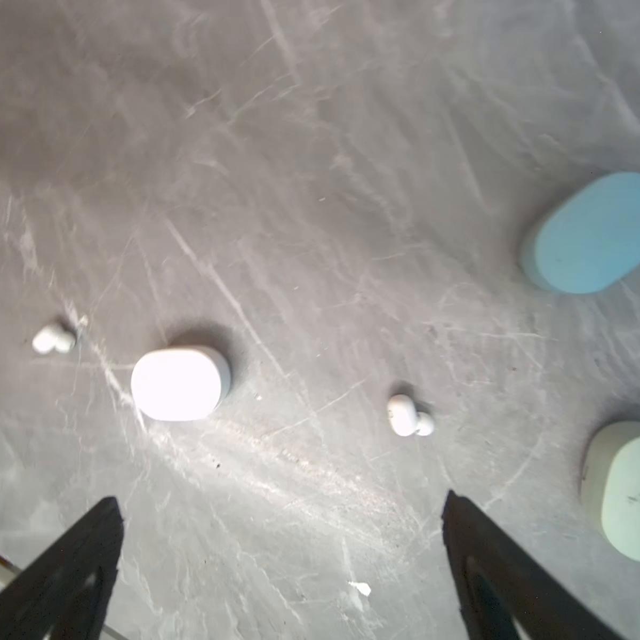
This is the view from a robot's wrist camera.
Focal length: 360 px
Question: Determine whether the pale blue charging case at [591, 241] is within 5 inches of the end-effector fingertips. Answer yes or no.
Answer: No.

